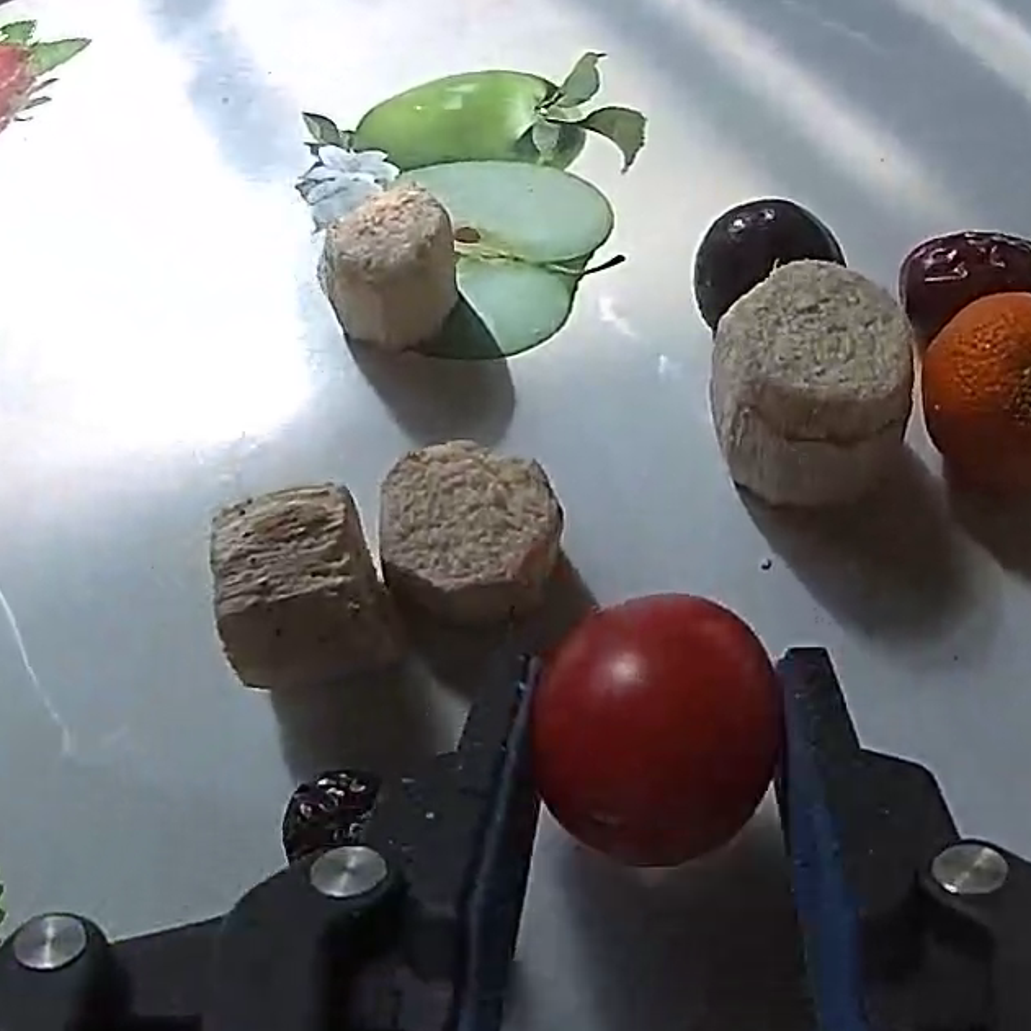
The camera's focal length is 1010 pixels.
Kindly provide the distance between the round red tomato at (657, 749) and the cork-like cylinders at (474, 531).
1: 4 centimetres
2: 5 centimetres
3: 7 centimetres
4: 3 centimetres
2
Estimate the round red tomato at (657, 749)'s real width, not how big it looks in the image. A rough figure will do.
3 centimetres
How far from the camera would you say the round red tomato at (657, 749) is?
1: 25 centimetres
2: 39 centimetres
3: 10 centimetres
4: 16 centimetres
3
